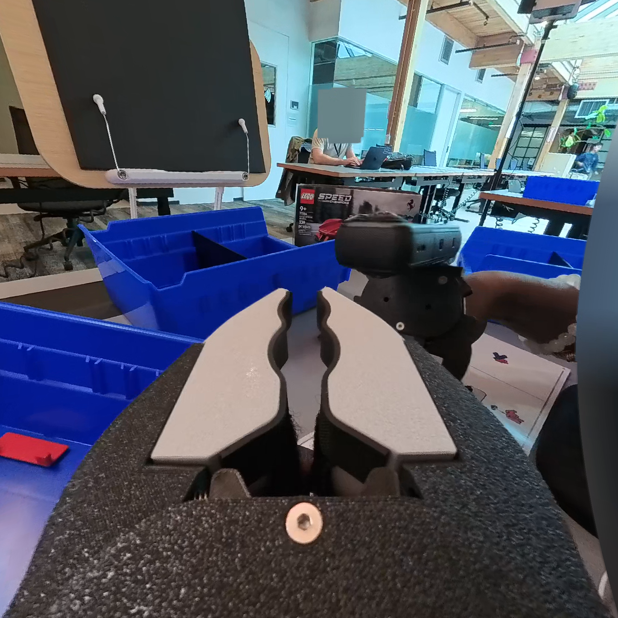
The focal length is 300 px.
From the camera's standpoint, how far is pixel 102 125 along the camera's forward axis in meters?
0.386

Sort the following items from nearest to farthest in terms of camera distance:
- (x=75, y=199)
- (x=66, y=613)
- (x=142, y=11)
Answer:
(x=66, y=613)
(x=142, y=11)
(x=75, y=199)

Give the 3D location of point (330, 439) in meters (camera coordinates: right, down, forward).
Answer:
(0.005, 0.032, 0.074)

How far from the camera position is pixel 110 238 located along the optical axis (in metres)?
0.392

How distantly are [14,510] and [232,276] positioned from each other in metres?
0.222

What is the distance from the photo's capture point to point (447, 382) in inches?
3.18

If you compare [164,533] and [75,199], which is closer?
[164,533]

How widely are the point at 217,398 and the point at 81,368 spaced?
17.0 cm

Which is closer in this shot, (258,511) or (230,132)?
(258,511)

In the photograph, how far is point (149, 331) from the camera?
7.14 inches

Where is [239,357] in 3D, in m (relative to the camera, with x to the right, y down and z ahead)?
(-0.021, 0.014, 0.089)

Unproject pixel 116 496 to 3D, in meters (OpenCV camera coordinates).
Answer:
(-0.036, 0.035, 0.056)

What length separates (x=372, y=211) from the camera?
0.655m

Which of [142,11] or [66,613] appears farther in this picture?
[142,11]

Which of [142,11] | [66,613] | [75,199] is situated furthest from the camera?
[75,199]

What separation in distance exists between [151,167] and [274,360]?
1.489 feet

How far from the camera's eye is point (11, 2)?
320 mm

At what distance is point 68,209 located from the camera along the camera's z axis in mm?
2026

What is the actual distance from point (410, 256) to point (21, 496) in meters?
0.269

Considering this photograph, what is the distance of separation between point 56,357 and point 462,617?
23.7 centimetres

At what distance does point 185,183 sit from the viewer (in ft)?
1.525

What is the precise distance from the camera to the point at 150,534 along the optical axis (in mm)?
48

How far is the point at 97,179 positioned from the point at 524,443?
1.817 ft
